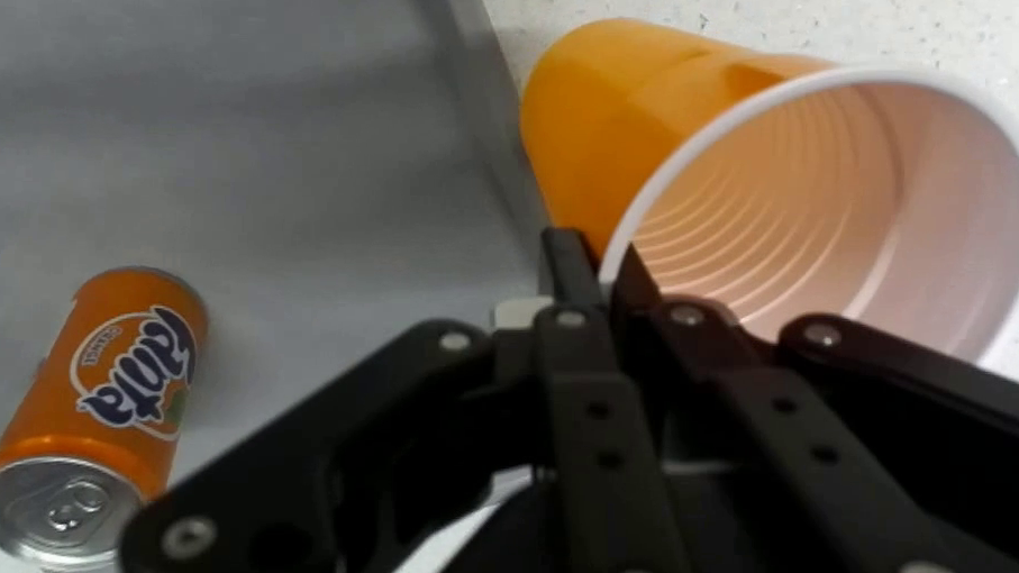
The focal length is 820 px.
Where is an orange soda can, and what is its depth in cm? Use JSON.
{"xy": [97, 412], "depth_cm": 27.0}
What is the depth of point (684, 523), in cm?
8.6
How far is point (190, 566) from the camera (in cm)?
8.0
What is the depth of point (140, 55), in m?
0.30
